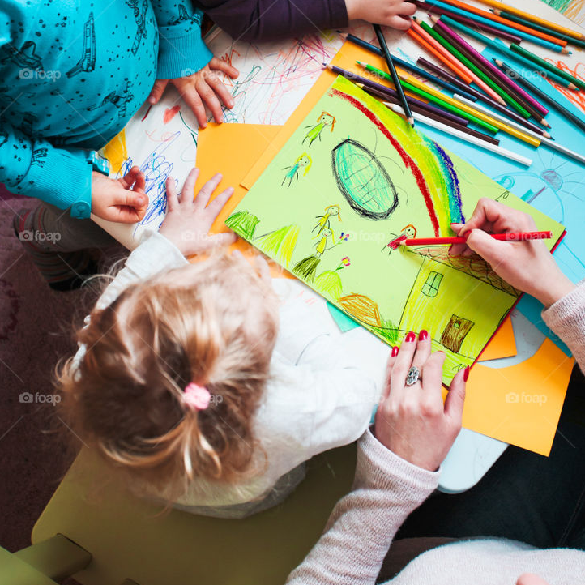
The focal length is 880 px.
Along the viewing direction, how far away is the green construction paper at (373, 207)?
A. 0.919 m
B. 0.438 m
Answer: A
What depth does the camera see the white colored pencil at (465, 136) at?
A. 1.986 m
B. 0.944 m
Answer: B
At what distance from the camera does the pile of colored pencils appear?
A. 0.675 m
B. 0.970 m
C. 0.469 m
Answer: B
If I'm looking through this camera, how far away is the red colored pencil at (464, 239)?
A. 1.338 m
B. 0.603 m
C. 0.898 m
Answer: C
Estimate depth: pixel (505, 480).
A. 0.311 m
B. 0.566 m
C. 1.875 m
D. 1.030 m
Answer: D
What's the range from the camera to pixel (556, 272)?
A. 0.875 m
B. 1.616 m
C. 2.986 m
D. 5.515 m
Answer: A
